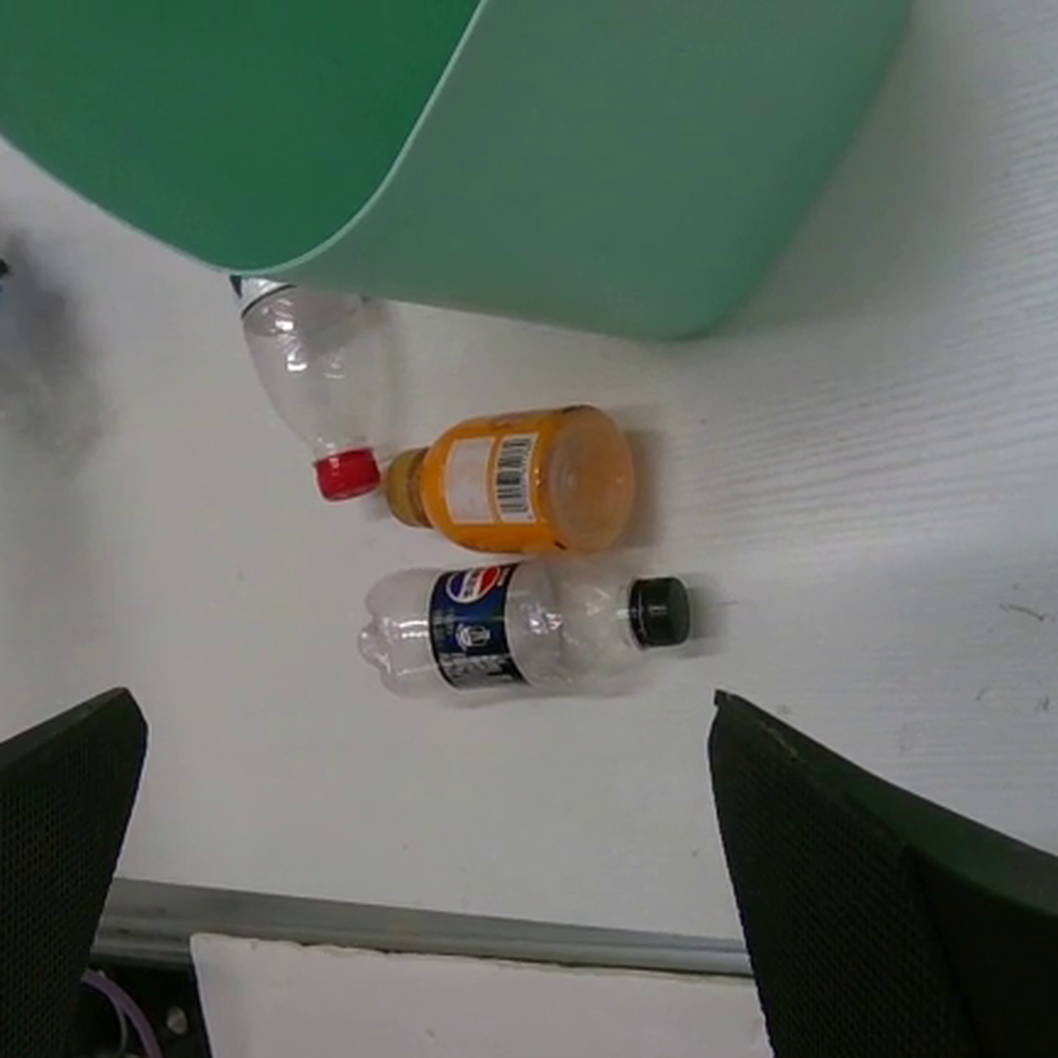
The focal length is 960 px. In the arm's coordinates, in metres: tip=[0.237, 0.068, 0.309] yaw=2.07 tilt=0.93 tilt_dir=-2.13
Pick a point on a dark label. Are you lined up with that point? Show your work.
Dark label: at (471, 647)
Going straight down, the gripper lands at: (842, 575)
Offset right in the picture ≈ -0.146 m
Offset up in the picture ≈ -0.036 m
Picture right, in the arm's axes = (cos(yaw), sin(yaw)) = (cos(2.07), sin(2.07)) = (-0.479, 0.878)
Picture up, in the arm's axes = (-sin(yaw), cos(yaw)) = (-0.878, -0.479)
Move = offset right × picture right + offset up × picture up = -0.146 × (-0.479, 0.878) + (-0.036) × (-0.878, -0.479) = (0.102, -0.111) m
Target = tip + move = (0.237, 0.068) + (0.102, -0.111) = (0.339, -0.043) m
Distance to move = √(0.102² + (-0.111)²) = 0.151 m
Lined up (within 0.02 m)? 0.151 ≥ 0.02, so no
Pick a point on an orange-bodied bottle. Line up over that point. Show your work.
Orange-bodied bottle: at (537, 481)
Going straight down, the gripper lands at: (842, 575)
Offset right in the picture ≈ -0.102 m
Offset up in the picture ≈ 0.038 m
Picture right, in the arm's axes = (cos(yaw), sin(yaw)) = (cos(2.07), sin(2.07)) = (-0.479, 0.878)
Picture up, in the arm's axes = (-sin(yaw), cos(yaw)) = (-0.878, -0.479)
Move = offset right × picture right + offset up × picture up = -0.102 × (-0.479, 0.878) + 0.038 × (-0.878, -0.479) = (0.015, -0.108) m
Target = tip + move = (0.237, 0.068) + (0.015, -0.108) = (0.252, -0.040) m
Distance to move = √(0.015² + (-0.108)²) = 0.109 m
Lined up before the move (within 0.02 m)? 0.109 ≥ 0.02, so no
